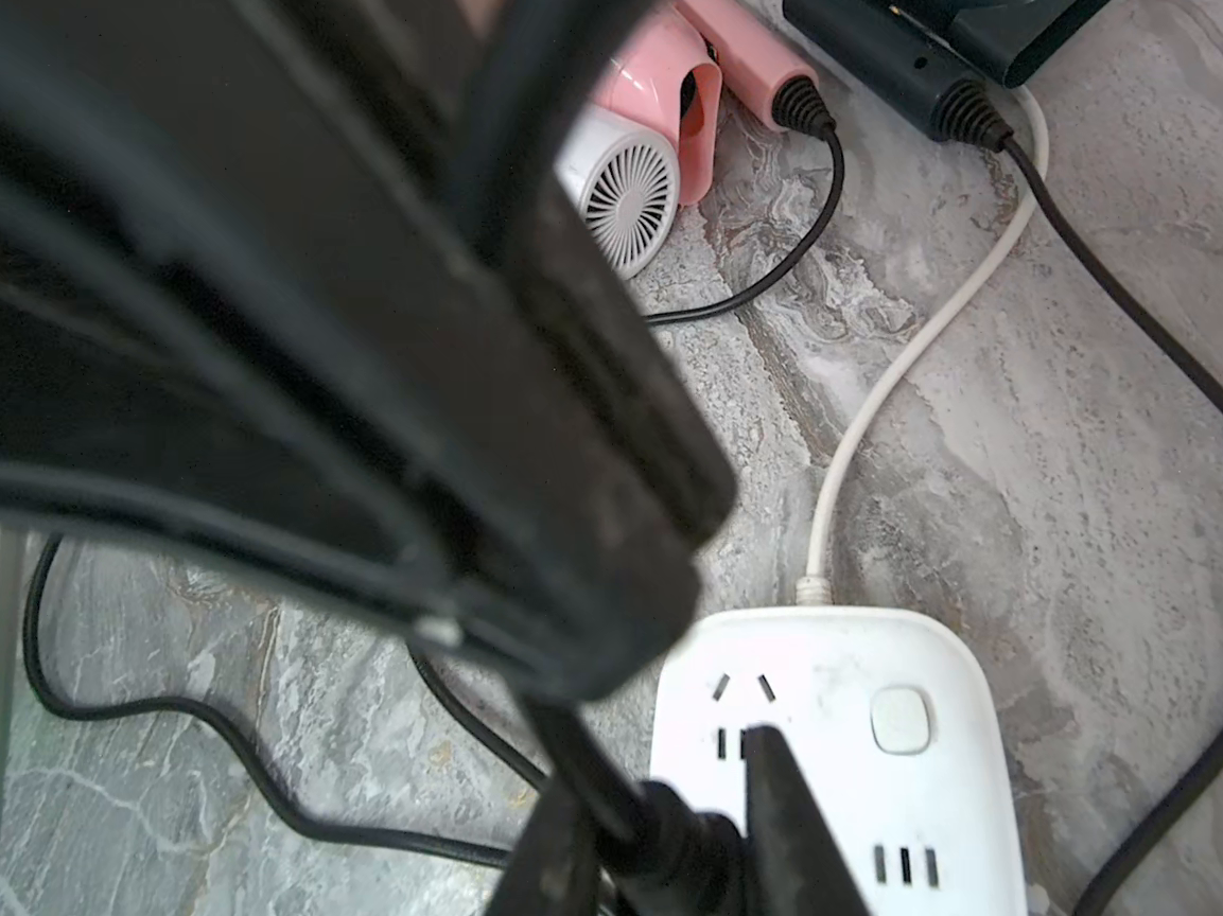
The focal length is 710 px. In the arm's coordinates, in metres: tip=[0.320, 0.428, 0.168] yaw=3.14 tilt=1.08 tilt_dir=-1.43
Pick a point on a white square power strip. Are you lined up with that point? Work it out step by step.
White square power strip: pixel (873, 693)
Spot straight below the gripper: (684, 769)
Error right in the image: about 0.025 m
Error up in the image: about 0.030 m
Image right, in the arm's axes = (cos(yaw), sin(yaw)) = (cos(3.14), sin(3.14)) = (-1.000, 0.002)
Image up, in the arm's axes = (-sin(yaw), cos(yaw)) = (-0.002, -1.000)
Move = error right * image right + error up * image up = 0.025 * (-1.000, 0.002) + 0.030 * (-0.002, -1.000) = (-0.025, -0.030) m
Goal = tip + move = (0.320, 0.428) + (-0.025, -0.030) = (0.295, 0.398) m
Distance to move = sqrt((-0.025)^2 + (-0.030)^2) = 0.039 m
Lined up (within 0.02 m)? 0.039 >= 0.02, so no
